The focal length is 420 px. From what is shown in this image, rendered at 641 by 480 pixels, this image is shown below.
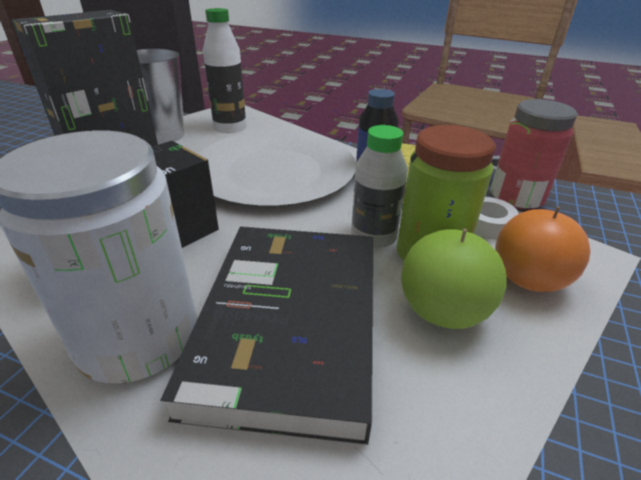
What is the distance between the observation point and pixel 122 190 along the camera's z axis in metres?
0.214

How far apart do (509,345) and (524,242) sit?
0.268ft

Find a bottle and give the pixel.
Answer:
(380, 186)

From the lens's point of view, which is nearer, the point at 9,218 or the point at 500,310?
the point at 9,218

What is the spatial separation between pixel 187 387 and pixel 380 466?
0.404 ft

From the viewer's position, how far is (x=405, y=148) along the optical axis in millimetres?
514

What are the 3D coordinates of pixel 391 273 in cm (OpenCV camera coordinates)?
(6.4, 3.0, 38.0)

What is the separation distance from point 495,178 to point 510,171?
2.7 centimetres

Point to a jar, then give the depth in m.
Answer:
(533, 153), 0.427 m

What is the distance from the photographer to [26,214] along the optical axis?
0.203 metres

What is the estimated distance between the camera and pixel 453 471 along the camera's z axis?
0.792 ft

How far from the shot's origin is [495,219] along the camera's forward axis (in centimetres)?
41.9

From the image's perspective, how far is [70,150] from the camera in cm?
23.6

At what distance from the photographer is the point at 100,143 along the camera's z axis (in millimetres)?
244

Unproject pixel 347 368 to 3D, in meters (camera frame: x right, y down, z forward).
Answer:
(0.017, 0.082, 0.268)

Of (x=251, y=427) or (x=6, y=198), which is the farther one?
(x=251, y=427)

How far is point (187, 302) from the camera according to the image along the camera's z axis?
29.2 cm

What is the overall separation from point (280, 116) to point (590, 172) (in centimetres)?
187.1
